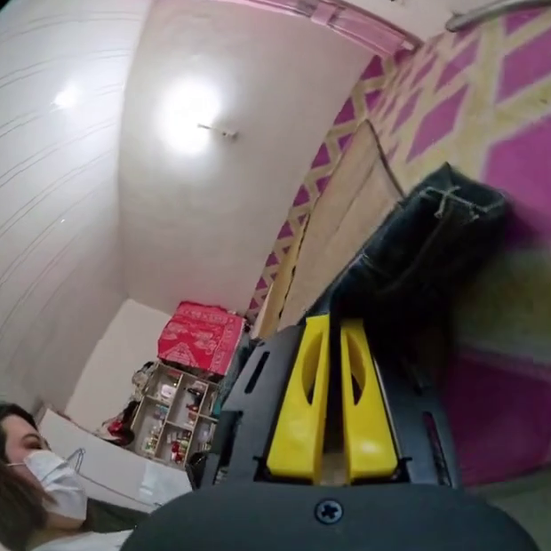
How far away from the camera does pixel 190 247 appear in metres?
3.246

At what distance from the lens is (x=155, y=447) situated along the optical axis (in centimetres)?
270.5

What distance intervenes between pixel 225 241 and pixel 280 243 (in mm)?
688

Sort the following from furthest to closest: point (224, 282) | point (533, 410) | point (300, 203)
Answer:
point (224, 282)
point (300, 203)
point (533, 410)

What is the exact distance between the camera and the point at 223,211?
278.5cm

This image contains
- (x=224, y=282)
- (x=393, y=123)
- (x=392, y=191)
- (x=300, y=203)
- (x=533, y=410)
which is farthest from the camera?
(x=224, y=282)

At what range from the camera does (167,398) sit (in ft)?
10.738

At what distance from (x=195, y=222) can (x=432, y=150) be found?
9.437 ft

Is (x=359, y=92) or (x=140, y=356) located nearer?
(x=359, y=92)

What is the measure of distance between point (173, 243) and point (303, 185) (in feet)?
6.209

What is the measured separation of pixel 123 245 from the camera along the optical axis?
3.541m

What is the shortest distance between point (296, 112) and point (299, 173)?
563 millimetres

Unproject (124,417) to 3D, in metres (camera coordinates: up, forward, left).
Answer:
(-1.792, 2.874, 2.207)

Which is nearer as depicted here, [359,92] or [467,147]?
[467,147]

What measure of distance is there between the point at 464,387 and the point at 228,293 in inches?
140.25

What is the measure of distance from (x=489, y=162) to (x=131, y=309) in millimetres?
4966

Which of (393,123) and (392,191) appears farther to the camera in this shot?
(393,123)

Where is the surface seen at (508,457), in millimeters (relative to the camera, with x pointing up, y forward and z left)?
(-125, 91, -158)

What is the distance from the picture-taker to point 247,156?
2.325 metres

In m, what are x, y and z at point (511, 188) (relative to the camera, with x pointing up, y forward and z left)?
(0.109, 0.184, -0.243)

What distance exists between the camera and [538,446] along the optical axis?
75mm

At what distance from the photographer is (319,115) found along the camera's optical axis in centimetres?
190.2

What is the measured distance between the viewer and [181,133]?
231.4cm
